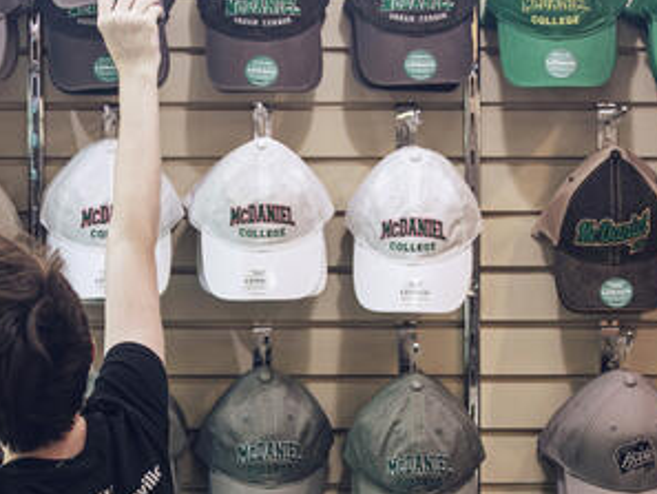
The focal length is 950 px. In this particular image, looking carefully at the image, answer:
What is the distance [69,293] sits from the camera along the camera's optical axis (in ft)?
3.87

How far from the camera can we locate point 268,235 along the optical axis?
9.15 feet

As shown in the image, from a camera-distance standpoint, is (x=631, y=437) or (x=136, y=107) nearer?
(x=136, y=107)

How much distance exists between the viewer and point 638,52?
322cm

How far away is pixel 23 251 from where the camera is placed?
3.77 ft

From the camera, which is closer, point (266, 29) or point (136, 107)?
point (136, 107)

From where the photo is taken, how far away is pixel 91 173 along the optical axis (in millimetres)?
2764

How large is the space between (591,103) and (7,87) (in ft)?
6.26

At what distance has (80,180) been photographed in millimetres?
2763

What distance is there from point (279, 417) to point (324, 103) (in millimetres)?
1034

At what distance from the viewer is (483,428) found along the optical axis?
3.16 metres

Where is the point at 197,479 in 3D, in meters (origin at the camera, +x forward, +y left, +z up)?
(3.05, 0.42, -0.75)

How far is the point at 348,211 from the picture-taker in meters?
2.95

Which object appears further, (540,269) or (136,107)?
(540,269)

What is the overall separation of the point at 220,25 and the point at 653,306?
62.4 inches

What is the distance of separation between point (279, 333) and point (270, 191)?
55cm

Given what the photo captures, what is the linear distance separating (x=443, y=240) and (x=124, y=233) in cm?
161

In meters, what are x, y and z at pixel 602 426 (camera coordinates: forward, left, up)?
(2.94, -0.82, -0.54)

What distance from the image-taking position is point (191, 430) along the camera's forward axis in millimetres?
3067

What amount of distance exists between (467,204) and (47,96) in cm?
138

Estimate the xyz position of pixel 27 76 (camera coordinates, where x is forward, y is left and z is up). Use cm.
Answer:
(300, 97, 55)
